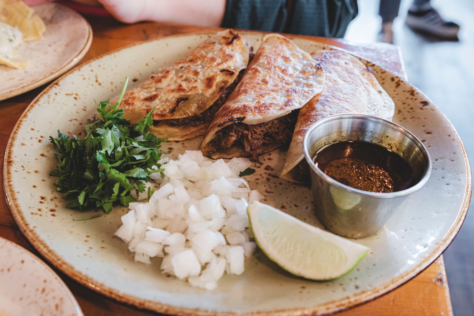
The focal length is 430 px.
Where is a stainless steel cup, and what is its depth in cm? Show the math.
Pixel: (350, 199)
Edges: (339, 234), (380, 119)
Span in pixels = sqrt((380 - 339)^2 + (234 - 119)^2) = 122 px
Actual span: about 6.2 cm
Depth = focal length * actual span / span in pixels = 430 * 6.2 / 122 = 21.9 cm
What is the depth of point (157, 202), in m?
0.230
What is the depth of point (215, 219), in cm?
21.6
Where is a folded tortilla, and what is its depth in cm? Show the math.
Pixel: (336, 100)
Edges: (280, 175), (365, 66)
Span in pixels = sqrt((365 - 280)^2 + (175 - 66)^2) = 138 px
Actual span: about 9.1 cm
Depth = focal length * actual span / span in pixels = 430 * 9.1 / 138 = 28.4 cm
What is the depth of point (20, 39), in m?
0.347
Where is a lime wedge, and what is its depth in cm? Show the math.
Pixel: (303, 245)
Edges: (248, 218), (353, 268)
Span in pixels = sqrt((353 - 248)^2 + (268 - 218)^2) = 116 px
Actual span: about 5.2 cm
Depth = focal length * actual span / span in pixels = 430 * 5.2 / 116 = 19.3 cm
